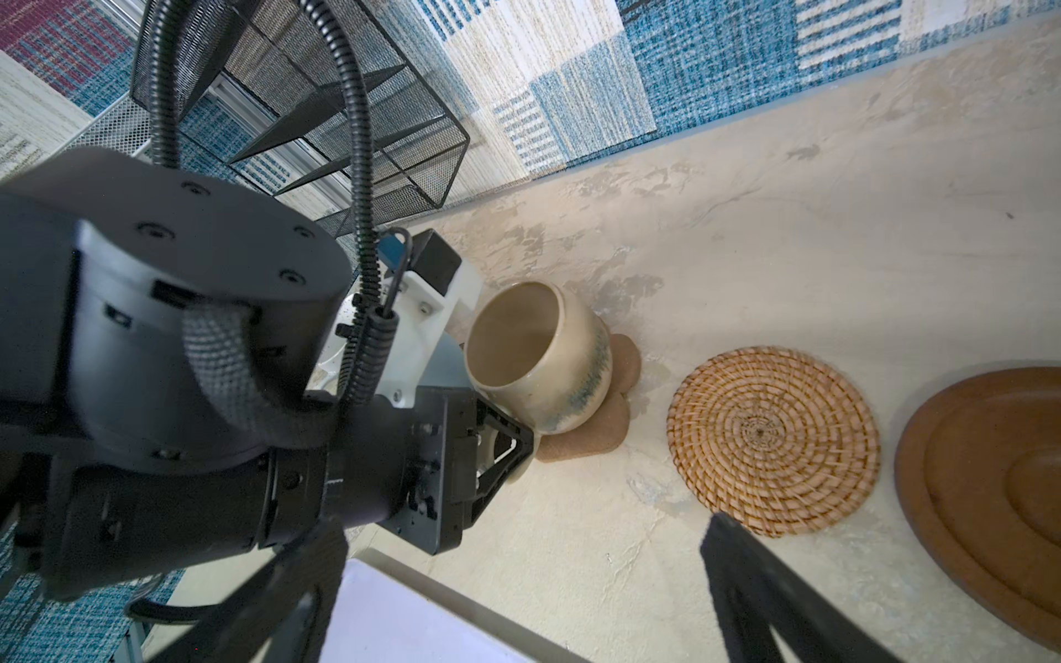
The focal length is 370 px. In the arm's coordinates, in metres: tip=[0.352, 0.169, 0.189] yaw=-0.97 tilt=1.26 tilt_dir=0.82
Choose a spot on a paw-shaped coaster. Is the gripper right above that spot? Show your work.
Paw-shaped coaster: at (600, 429)
Spot straight below the gripper: (697, 613)
Gap right in the picture ≈ -0.035 m
Gap up in the picture ≈ 0.108 m
Picture right, in the arm's axes = (cos(yaw), sin(yaw)) = (cos(-0.97), sin(-0.97)) = (0.565, -0.825)
Picture up, in the arm's axes = (-sin(yaw), cos(yaw)) = (0.825, 0.565)
Move = gap right × picture right + gap up × picture up = -0.035 × (0.565, -0.825) + 0.108 × (0.825, 0.565) = (0.069, 0.090) m
New position = tip + move = (0.352, 0.169) + (0.069, 0.090) = (0.421, 0.259) m
Length of the move = √(0.069² + 0.090²) = 0.113 m
Lined up (within 0.02 m)? 0.113 ≥ 0.02, so no
